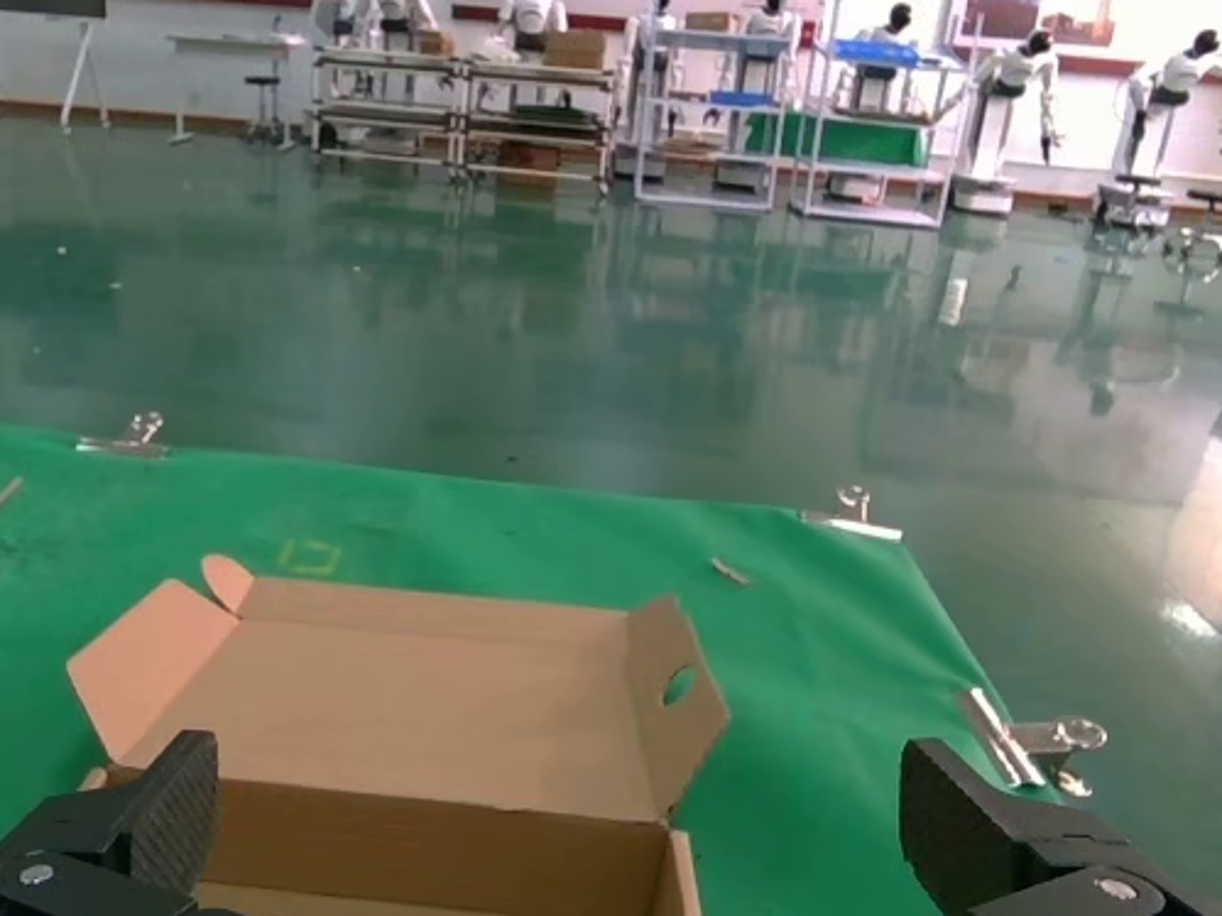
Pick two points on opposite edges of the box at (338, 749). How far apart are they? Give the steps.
True size ≈ 25.5 cm
Edges: (93, 728), (691, 781)
Size in pixels = √((691 − 93)² + (781 − 728)²) = 600 px
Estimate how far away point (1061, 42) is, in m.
5.79
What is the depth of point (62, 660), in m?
0.52
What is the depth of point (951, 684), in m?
0.57
